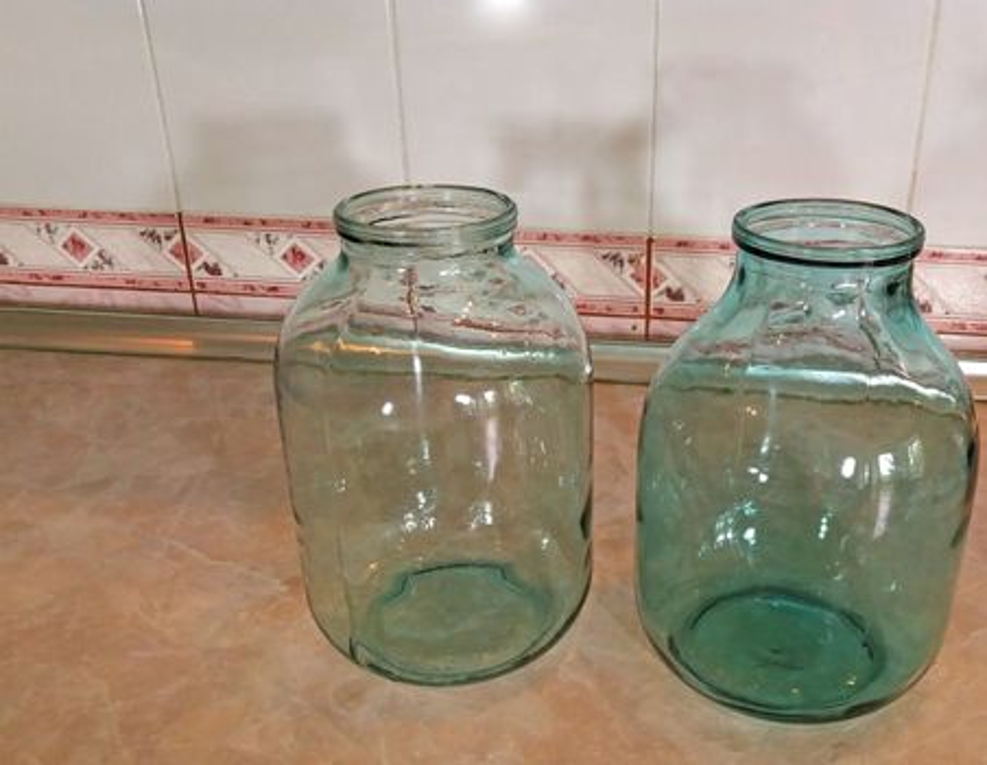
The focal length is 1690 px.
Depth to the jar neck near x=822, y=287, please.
75.2 cm
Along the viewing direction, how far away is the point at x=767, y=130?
98.9 cm
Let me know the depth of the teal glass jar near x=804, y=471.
86.5 cm
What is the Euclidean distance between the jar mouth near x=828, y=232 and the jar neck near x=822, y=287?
3.4 cm
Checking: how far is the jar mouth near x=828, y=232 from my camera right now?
77.2 cm
